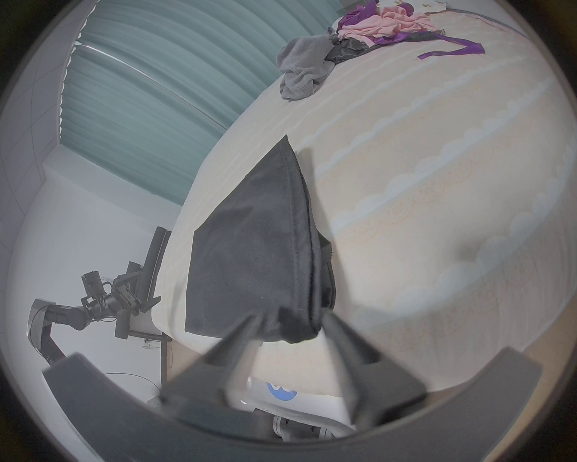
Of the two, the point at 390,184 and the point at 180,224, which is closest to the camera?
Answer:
The point at 390,184
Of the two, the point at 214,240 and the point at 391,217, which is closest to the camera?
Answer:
The point at 391,217
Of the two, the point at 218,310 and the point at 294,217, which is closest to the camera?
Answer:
The point at 294,217
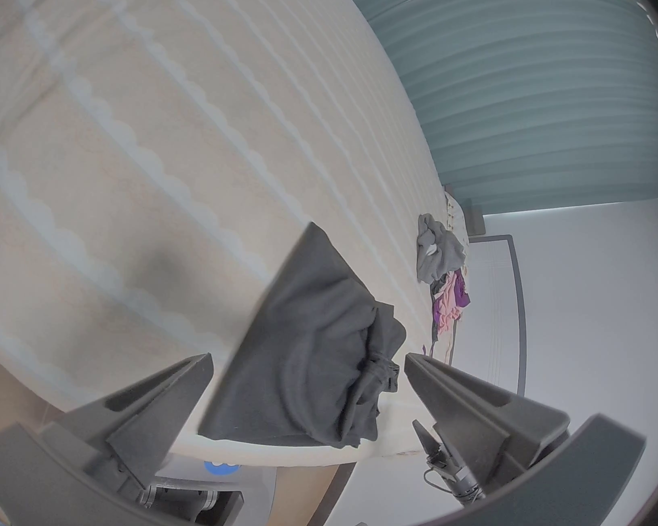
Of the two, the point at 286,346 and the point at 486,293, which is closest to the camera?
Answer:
The point at 286,346
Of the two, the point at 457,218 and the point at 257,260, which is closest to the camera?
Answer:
The point at 257,260
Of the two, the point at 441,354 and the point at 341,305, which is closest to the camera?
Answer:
The point at 341,305
